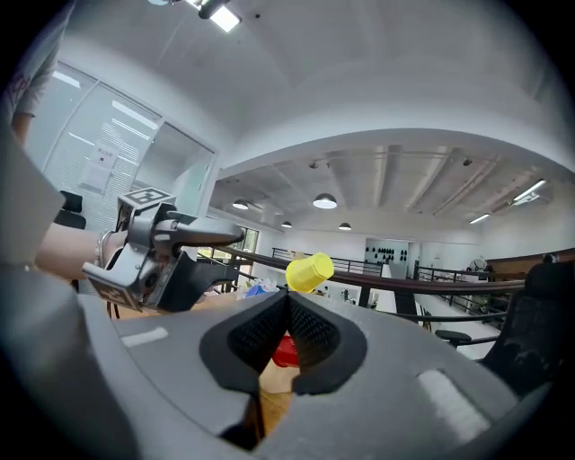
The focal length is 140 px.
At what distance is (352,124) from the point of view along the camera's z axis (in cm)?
102.5

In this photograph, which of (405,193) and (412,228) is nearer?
(405,193)

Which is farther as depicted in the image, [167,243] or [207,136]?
[207,136]

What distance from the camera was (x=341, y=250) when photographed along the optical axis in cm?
639.8

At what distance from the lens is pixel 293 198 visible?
6.226m

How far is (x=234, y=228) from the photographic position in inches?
6.31

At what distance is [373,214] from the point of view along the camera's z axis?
5932 millimetres

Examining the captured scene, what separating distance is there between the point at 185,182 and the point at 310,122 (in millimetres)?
1937

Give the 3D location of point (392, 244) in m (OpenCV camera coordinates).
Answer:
(5.630, 1.094, 6.259)

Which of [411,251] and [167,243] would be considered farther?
[411,251]

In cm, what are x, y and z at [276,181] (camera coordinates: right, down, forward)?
(-43.4, -163.1, 493.3)

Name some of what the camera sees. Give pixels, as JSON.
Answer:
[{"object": "red cup", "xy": [283, 354]}, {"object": "yellow cup", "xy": [310, 273]}, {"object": "blue cup", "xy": [259, 288]}, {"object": "dark railing", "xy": [412, 284]}, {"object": "wooden table", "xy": [270, 401]}]

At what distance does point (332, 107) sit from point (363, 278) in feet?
5.627

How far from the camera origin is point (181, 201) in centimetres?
171.9

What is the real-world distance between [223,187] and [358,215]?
244.14 inches

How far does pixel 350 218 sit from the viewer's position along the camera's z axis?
641.1cm

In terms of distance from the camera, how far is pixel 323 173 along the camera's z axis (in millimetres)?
4134

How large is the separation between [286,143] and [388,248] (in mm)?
7682
